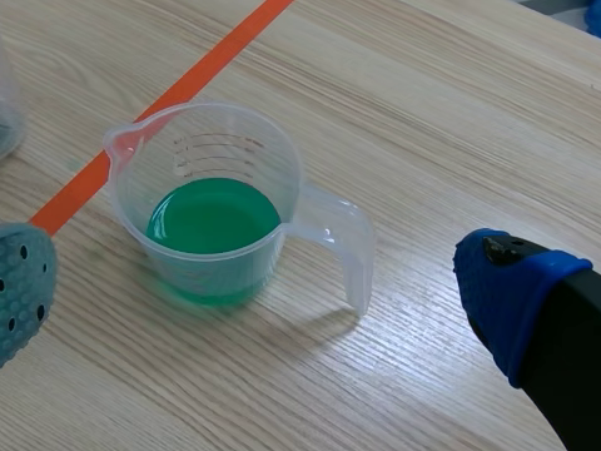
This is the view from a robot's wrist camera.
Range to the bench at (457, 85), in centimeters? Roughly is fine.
Looks like 41 cm.

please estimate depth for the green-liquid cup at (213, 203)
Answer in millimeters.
That's 304 mm.

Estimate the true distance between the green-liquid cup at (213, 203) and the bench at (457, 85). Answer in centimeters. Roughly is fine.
Approximately 24 cm.

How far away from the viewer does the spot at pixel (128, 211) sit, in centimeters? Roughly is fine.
The camera is 25 cm from the spot at pixel (128, 211).

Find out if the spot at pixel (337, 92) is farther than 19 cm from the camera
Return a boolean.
true

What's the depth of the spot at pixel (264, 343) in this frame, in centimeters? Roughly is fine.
It's roughly 28 cm from the lens.

